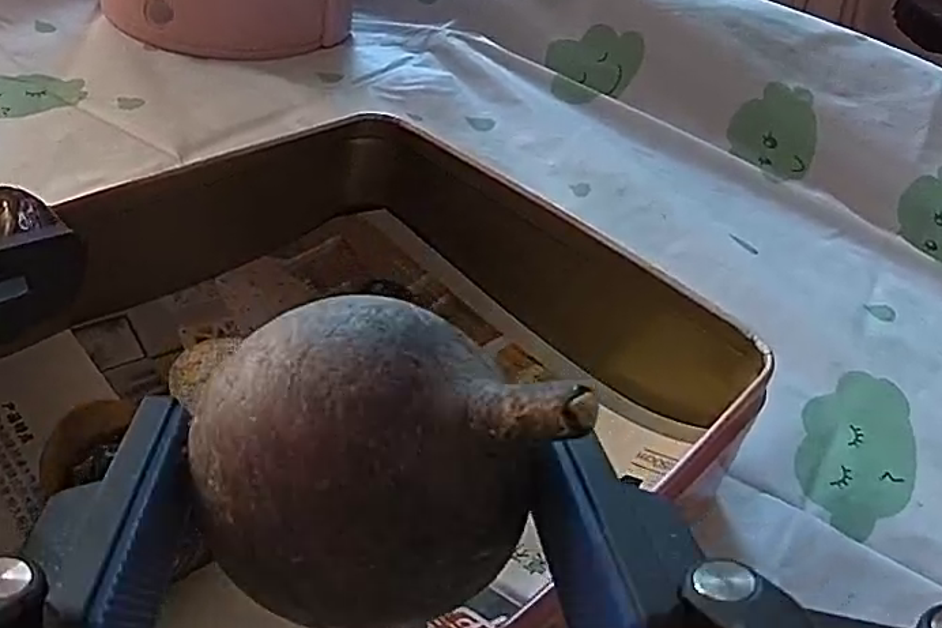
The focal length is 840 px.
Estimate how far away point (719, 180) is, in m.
0.339
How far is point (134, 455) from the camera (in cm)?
9.8
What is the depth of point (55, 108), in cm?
34.7
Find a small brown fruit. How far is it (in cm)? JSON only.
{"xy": [362, 457], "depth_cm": 9.4}
